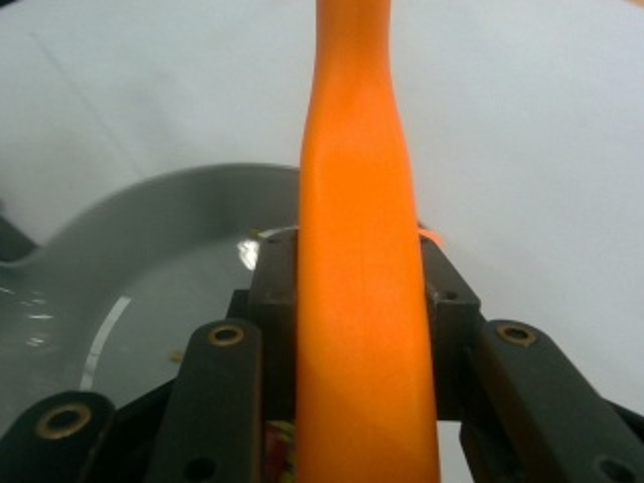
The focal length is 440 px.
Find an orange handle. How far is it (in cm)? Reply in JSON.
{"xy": [367, 413], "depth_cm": 6.9}
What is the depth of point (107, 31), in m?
0.302
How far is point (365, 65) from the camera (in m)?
0.095
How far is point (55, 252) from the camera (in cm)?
16.9
